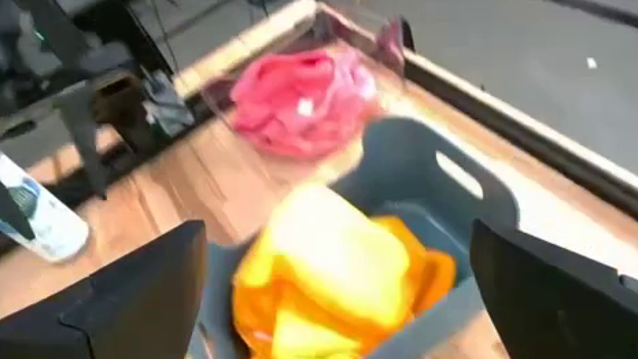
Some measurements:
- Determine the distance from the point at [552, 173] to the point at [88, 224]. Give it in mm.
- About 629 millimetres.
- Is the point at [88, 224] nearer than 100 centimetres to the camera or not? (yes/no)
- Yes.
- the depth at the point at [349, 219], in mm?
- Estimated at 420 millimetres.
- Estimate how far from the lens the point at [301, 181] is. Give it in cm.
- It's 58.9 centimetres away.
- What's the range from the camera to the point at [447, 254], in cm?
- 45.5 centimetres from the camera.
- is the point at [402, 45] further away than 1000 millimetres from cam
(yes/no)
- No.
